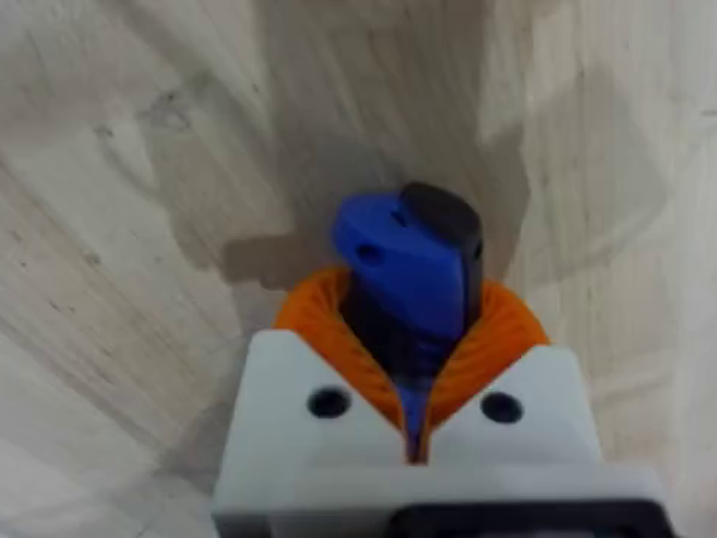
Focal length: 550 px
How much depth separates point [550, 111] from point [696, 322]?
=> 77 millimeters.
what is distance of point [91, 97] to the camera
=> 139 millimeters.
point [263, 168] or point [196, 308] nearer to camera
=> Point [263, 168].
As seen in the photo, which lies farther from the camera: point [177, 308] or point [628, 23]?
=> Point [177, 308].
Can you measure point [550, 111] to point [628, 23]?
=> 30 millimeters.
